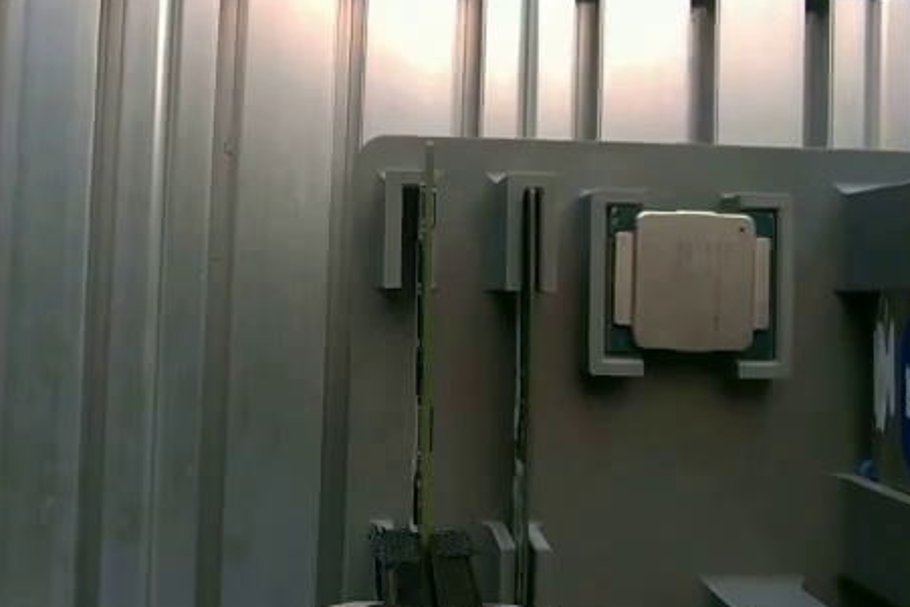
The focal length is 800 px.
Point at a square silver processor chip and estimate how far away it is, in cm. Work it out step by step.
Position in the image: (697, 259)
Edges: (692, 351), (696, 212)
Size in the image = √((696 - 692)² + (351 - 212)²) = 139 px
Real size ≈ 4.3 cm
Depth = focal length × real size / size in the image = 800 × 4.3 / 139 = 24.7 cm
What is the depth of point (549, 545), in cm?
25.3
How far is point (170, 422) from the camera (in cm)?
26.0
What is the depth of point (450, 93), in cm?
26.6
